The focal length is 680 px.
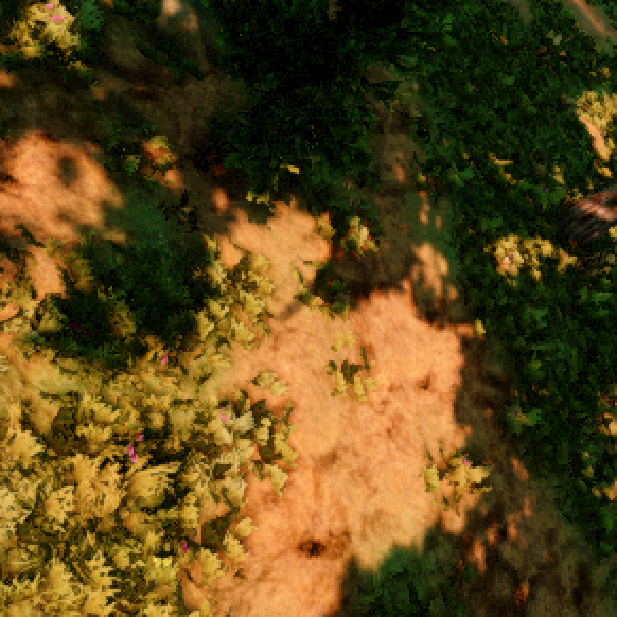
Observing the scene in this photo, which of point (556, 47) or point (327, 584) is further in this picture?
point (556, 47)

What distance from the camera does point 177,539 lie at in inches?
217

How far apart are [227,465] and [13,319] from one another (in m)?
2.12

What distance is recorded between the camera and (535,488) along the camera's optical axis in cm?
936

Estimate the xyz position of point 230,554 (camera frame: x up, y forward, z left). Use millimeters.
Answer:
(-1995, 5712, 611)

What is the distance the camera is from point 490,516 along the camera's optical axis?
27.9 feet

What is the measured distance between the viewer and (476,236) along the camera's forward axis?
10.7 m

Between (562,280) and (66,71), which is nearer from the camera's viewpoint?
(66,71)

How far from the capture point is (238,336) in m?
6.67

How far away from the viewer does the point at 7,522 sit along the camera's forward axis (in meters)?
4.70

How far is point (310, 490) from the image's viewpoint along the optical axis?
670 centimetres

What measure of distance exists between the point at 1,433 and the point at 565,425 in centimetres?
818

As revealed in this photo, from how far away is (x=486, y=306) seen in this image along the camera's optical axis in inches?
398

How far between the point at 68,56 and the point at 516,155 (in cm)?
834

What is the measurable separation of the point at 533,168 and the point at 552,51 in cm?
356

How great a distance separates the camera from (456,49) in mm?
12378

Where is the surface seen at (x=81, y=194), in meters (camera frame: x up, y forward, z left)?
(1.04, 6.21, 1.99)

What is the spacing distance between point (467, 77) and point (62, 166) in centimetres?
809

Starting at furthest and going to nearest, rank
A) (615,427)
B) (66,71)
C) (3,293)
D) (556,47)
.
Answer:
(556,47) → (615,427) → (66,71) → (3,293)

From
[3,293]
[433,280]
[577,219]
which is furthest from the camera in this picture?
[577,219]

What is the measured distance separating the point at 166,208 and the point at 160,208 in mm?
60

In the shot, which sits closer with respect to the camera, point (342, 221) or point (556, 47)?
point (342, 221)

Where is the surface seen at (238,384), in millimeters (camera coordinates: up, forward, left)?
(-704, 6528, 629)
